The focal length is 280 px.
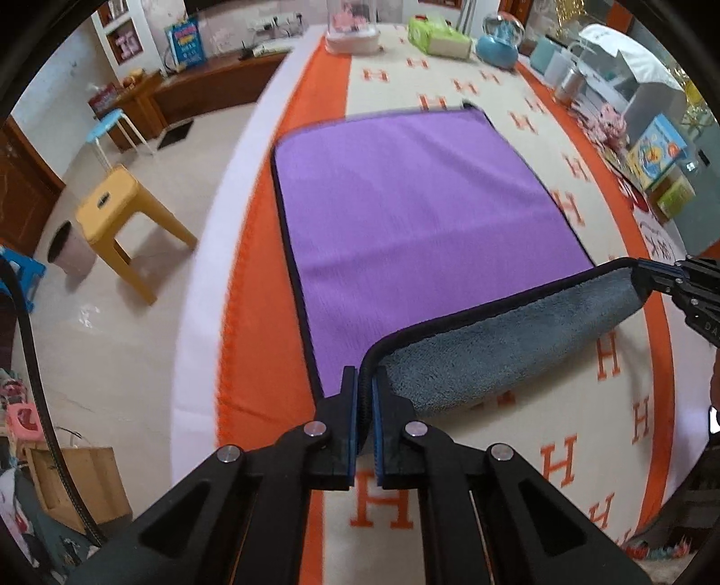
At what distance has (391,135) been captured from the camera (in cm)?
25.6

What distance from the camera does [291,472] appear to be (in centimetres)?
6.1

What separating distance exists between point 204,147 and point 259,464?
1834 mm

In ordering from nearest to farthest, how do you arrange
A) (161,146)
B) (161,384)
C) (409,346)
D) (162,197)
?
1. (409,346)
2. (161,384)
3. (162,197)
4. (161,146)

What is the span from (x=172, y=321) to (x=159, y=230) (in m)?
0.53

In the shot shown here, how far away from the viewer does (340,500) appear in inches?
5.96

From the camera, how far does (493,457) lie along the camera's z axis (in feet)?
0.21

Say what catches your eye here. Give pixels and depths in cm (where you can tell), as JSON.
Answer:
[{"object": "towel", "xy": [405, 216], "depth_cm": 21.9}, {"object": "small bin", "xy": [67, 250]}, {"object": "blue-topped stool", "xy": [106, 123]}, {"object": "yellow stool", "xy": [121, 216]}, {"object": "clear domed case", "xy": [353, 22]}, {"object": "grey fleecy underside", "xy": [508, 341], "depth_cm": 14.1}]

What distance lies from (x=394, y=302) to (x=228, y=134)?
1.75 metres

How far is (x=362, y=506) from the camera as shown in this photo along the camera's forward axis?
15.0cm

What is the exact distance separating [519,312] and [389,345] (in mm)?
86

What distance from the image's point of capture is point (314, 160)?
0.788 feet

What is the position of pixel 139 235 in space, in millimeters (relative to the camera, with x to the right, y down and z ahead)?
(-1150, -365, 1090)

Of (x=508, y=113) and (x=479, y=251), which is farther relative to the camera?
(x=508, y=113)

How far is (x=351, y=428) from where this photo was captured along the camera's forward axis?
0.274ft

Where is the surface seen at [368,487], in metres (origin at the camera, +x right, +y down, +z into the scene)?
(0.007, 0.121, 0.155)

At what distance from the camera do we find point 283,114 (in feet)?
0.91

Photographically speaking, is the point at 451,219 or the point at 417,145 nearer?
the point at 451,219
